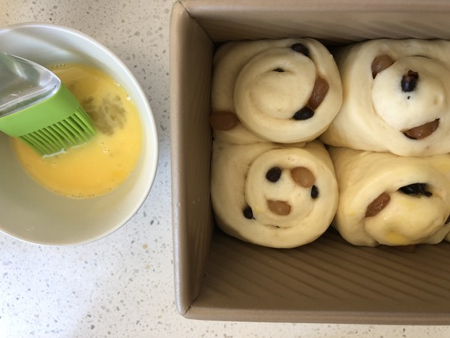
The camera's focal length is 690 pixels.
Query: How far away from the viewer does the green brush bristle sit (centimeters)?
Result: That's 39.5cm.
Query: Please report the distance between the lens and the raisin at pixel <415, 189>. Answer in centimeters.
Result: The camera is 38.4cm from the raisin at pixel <415, 189>.
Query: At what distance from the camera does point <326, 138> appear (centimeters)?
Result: Around 41.0cm.
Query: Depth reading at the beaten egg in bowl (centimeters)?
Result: Around 40.3cm.
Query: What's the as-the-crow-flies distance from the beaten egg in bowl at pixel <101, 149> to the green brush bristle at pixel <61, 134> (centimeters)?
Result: Roughly 2.4cm.
